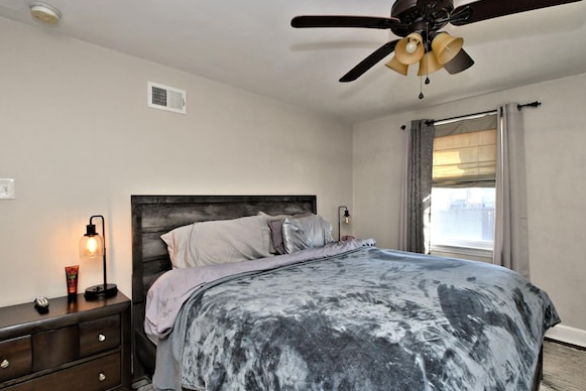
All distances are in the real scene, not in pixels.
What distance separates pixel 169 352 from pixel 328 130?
10.2 ft

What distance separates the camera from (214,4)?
5.68 ft

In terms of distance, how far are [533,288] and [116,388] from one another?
2.64 metres

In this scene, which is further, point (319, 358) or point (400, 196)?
point (400, 196)

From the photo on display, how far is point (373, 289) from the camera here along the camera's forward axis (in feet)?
5.05

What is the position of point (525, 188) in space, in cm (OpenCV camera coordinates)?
(230, -6, 288)

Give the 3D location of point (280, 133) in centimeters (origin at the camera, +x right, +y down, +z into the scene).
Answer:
(-13, -69, 336)

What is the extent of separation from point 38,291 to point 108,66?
1.58 meters

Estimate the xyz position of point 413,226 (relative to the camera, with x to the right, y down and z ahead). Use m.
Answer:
(1.44, 0.37, 3.53)

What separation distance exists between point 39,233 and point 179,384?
1.29 metres

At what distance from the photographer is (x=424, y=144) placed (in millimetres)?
3519

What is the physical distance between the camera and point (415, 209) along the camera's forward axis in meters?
3.53

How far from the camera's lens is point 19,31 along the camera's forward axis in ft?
6.15

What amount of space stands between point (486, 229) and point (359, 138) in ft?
6.48

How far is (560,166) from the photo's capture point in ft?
8.94

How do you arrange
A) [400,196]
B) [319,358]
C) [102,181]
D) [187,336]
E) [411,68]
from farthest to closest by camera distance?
[400,196] → [411,68] → [102,181] → [187,336] → [319,358]

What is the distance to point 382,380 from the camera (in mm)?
878

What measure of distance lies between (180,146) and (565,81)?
3.51 m

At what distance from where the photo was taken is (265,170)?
3.18 m

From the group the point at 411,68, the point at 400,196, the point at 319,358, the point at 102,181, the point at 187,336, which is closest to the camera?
the point at 319,358

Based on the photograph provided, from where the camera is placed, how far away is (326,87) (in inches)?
116

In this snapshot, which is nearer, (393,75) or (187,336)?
(187,336)

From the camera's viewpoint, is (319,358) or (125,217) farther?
(125,217)
